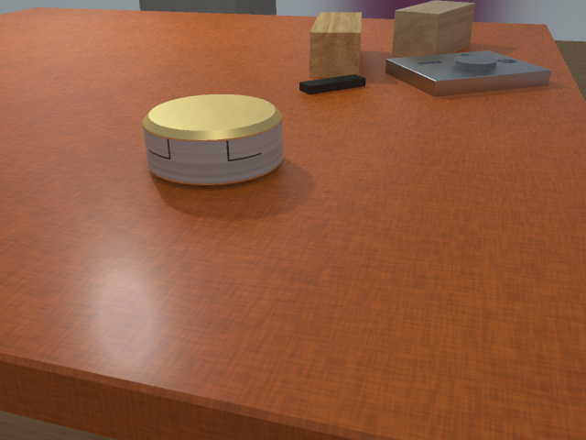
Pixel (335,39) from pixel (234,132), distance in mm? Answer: Approx. 275 mm.
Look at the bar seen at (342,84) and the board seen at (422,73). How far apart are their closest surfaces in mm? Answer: Approx. 41 mm.
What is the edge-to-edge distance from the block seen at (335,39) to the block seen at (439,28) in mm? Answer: Approx. 36 mm.
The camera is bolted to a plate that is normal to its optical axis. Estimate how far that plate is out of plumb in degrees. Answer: Approx. 27°.
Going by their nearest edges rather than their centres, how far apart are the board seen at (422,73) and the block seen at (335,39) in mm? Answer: Approx. 26 mm.
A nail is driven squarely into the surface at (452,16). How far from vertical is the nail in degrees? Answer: Approx. 89°.
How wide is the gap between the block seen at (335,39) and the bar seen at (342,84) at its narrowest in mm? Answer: Approx. 17 mm.
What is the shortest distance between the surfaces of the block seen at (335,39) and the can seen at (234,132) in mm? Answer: Approx. 198 mm.
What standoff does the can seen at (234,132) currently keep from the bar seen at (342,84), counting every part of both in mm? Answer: Approx. 134 mm.
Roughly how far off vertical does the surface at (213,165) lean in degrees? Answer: Approx. 0°.
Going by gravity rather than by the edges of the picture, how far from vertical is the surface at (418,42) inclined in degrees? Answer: Approx. 0°.
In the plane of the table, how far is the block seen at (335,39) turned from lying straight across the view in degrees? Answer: Approx. 84°.
